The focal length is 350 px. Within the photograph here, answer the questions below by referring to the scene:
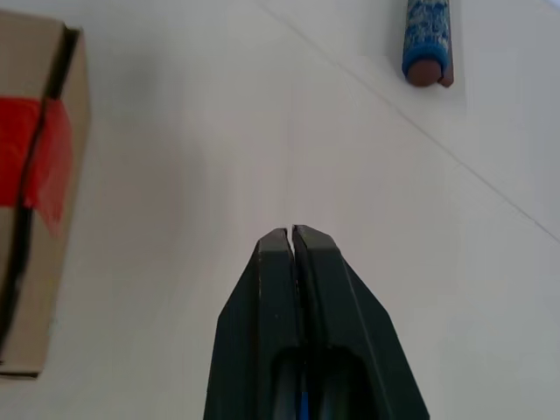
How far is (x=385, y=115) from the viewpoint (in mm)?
274

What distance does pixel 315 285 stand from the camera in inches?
2.59

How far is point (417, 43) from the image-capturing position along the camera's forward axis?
28.1 centimetres

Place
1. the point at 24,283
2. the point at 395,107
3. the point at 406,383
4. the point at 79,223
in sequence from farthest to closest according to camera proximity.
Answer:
the point at 395,107, the point at 79,223, the point at 24,283, the point at 406,383

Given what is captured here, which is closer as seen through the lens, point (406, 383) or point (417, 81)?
point (406, 383)

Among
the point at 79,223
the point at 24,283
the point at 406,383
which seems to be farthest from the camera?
the point at 79,223

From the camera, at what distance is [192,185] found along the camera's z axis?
0.666 feet

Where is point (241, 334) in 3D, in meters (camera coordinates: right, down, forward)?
(-0.005, 0.022, 0.060)

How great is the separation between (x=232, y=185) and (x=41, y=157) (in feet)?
0.329

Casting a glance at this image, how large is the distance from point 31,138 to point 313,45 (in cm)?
23.5

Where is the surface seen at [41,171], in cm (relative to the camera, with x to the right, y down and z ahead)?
(-8.8, -1.4, 13.3)

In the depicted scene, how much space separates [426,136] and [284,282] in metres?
0.250

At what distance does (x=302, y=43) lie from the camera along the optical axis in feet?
0.961

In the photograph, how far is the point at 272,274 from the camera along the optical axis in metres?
0.070

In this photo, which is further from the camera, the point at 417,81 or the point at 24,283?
the point at 417,81

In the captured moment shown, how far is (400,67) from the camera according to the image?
0.307 m

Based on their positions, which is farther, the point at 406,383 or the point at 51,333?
the point at 51,333

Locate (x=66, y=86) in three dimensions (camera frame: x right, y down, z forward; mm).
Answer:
(-92, -55, 155)

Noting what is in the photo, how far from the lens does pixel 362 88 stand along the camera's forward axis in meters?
0.283

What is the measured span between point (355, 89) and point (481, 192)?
12.7 cm

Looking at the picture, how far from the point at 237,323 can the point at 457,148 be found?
274 millimetres

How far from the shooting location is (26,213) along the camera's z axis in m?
0.125

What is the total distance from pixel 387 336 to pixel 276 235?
37 millimetres
